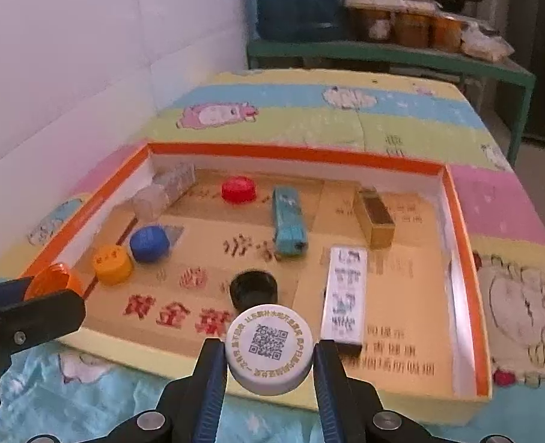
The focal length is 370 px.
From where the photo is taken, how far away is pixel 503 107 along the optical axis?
6.147 ft

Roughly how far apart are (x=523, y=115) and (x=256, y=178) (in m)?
0.929

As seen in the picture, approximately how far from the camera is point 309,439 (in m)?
0.162

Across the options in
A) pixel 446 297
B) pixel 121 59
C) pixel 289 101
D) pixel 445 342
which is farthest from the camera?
pixel 289 101

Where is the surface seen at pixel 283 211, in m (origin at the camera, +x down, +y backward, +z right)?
(-0.007, -0.286, 0.008)

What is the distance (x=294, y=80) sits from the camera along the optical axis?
0.655 metres

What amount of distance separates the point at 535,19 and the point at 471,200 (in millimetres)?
1783

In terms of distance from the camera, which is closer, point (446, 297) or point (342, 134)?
point (446, 297)

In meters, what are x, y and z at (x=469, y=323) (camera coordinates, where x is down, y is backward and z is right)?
(0.059, -0.193, 0.118)

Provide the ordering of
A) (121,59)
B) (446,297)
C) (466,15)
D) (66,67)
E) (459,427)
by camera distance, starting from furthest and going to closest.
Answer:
(466,15)
(121,59)
(66,67)
(446,297)
(459,427)

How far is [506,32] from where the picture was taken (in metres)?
1.601

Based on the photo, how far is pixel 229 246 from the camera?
277mm

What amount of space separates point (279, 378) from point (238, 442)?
0.275 feet

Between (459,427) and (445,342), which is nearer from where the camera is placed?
(459,427)

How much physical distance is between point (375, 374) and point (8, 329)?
0.597 ft

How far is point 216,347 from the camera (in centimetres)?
11.3

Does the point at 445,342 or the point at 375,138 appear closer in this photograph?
the point at 445,342

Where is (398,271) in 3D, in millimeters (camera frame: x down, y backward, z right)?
(34, -251, 89)

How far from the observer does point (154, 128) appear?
0.504 metres

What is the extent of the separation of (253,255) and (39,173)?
0.264 metres

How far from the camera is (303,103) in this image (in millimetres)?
542

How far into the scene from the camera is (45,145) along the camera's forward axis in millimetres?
350

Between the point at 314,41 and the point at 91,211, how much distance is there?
851mm
